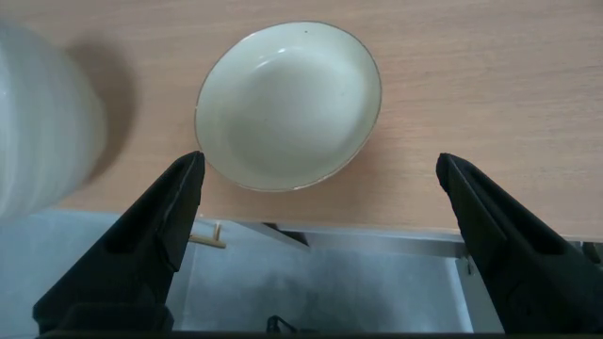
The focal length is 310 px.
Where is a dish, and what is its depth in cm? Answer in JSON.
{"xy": [288, 106], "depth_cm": 25.3}
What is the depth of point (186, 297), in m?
1.03
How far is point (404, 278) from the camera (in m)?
0.91
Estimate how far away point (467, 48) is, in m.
0.22
